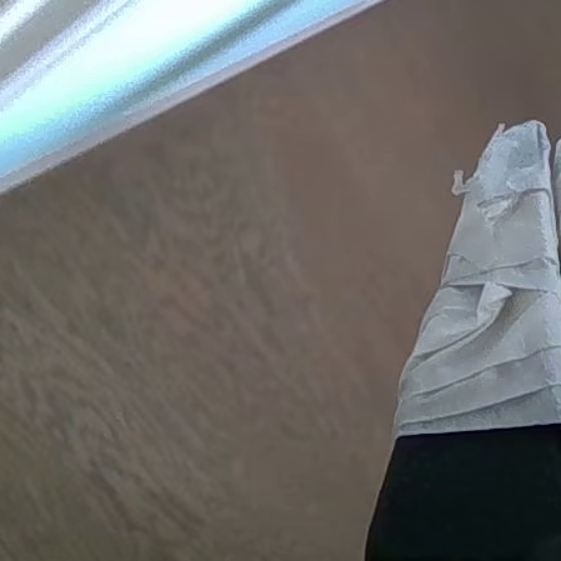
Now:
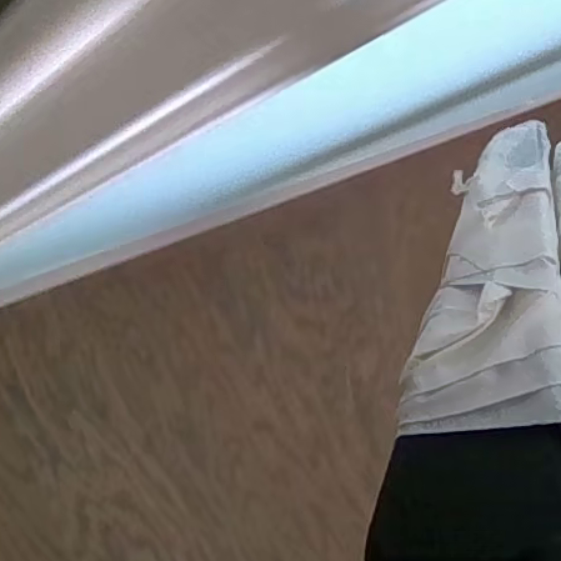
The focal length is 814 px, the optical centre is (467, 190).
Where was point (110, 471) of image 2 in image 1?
[45, 352]
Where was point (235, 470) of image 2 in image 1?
[151, 339]
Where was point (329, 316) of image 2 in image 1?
[212, 208]
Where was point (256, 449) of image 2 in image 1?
[166, 321]
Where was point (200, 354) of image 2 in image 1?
[103, 251]
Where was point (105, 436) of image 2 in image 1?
[35, 325]
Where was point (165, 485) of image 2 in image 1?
[93, 357]
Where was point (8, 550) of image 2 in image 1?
out of view
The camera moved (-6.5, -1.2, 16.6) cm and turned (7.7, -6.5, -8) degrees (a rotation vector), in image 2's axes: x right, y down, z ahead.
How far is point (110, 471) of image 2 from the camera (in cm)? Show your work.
Match in image 1: (45, 352)
Lens distortion: too large to triangulate
Estimated depth ≈ 63.8 cm
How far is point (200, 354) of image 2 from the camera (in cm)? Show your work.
Match in image 1: (103, 251)
Lens distortion: small
With the camera's turn undone = (103, 251) rotated by (-7.7, 6.5, 8) degrees = (192, 313)
Disparity in y = 313 - 354 = -41 px
Pixels from centre = 313 - 190 = 123 px
Depth = (focal length · move down - pixels from centre · move ahead) / disparity = (814 · (-1.2) - 123 · 16.6) / (-41) = (-976.8 - 2041.8) / (-41) = -3018.6 / (-41) = 73.6 cm
